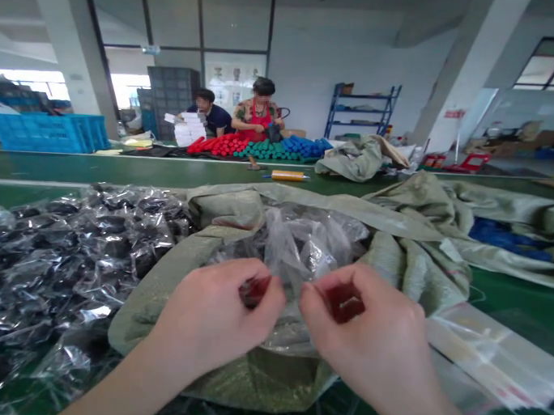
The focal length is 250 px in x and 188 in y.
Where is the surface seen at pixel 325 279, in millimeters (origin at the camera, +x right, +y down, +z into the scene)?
(38, 77, 204)

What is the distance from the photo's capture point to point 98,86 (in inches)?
153.66

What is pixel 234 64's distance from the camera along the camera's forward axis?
13.235ft

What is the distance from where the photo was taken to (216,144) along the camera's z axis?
1.869 meters

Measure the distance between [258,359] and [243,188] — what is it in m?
0.417

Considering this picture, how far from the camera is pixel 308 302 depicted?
0.609 ft

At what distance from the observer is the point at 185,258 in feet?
1.218

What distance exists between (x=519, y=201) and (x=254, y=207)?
2.802ft

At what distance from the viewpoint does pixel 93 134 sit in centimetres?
169.8

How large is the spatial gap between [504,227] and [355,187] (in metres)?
0.648

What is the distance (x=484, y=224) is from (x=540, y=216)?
0.137 metres

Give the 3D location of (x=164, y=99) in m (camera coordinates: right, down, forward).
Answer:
(-2.847, -3.614, 6.226)

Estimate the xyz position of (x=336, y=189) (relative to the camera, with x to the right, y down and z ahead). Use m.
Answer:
(0.299, -0.118, 1.339)

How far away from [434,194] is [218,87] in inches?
178.08

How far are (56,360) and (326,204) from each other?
1.855 ft

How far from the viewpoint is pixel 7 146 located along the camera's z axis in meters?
1.472

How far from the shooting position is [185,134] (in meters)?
2.073

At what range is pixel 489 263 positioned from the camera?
660 mm
